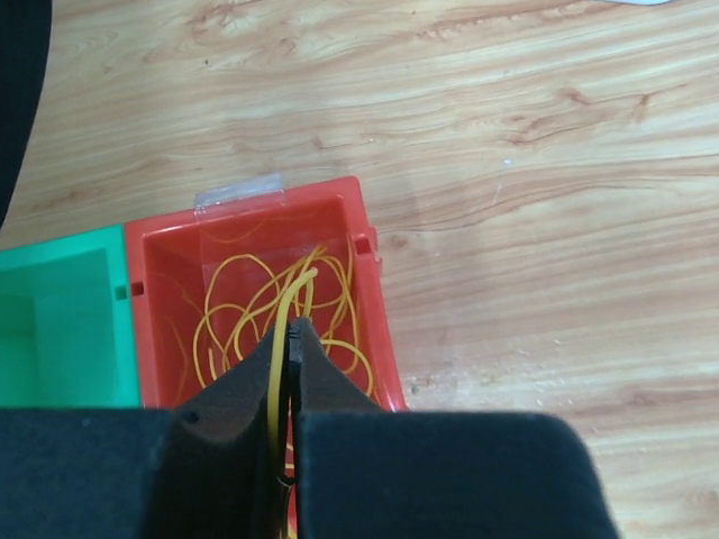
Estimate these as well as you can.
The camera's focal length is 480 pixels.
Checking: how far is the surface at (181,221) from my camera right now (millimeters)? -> 230
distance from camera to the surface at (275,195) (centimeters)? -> 22.9
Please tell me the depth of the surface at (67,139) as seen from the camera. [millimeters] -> 327
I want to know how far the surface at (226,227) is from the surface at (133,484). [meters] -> 0.220
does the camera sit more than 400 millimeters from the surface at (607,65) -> No
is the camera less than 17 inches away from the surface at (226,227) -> Yes
